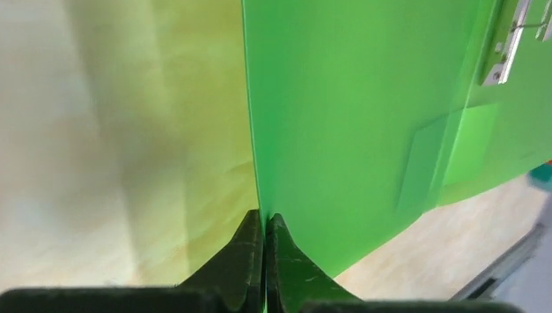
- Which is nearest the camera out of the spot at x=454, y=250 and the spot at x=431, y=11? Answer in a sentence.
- Between the spot at x=454, y=250 and the spot at x=431, y=11, the one more in the foreground is the spot at x=431, y=11.
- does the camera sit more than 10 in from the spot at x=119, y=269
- no
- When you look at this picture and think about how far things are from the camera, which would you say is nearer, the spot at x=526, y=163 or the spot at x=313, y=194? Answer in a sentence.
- The nearer to the camera, of the spot at x=526, y=163 and the spot at x=313, y=194, is the spot at x=313, y=194.
